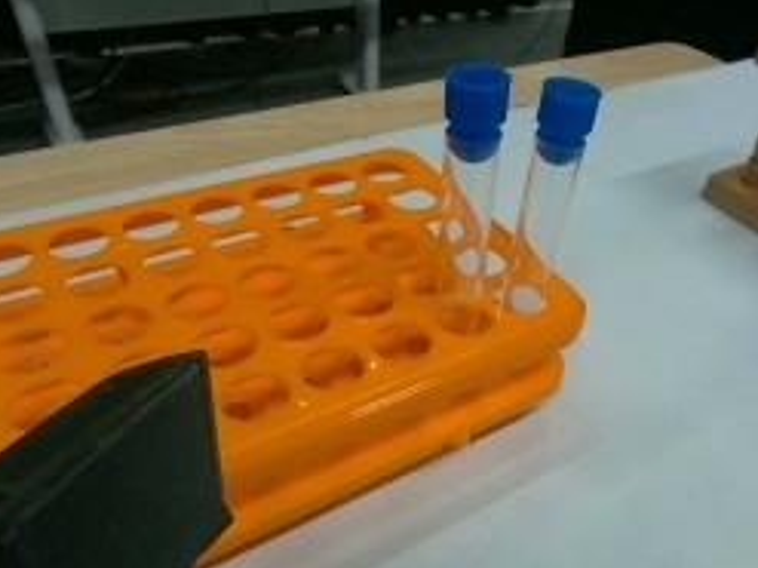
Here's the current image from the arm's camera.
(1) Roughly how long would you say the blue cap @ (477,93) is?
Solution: 2.3 centimetres.
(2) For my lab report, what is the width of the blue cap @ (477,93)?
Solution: 1.4 centimetres.
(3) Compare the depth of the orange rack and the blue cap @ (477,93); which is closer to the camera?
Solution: The blue cap.
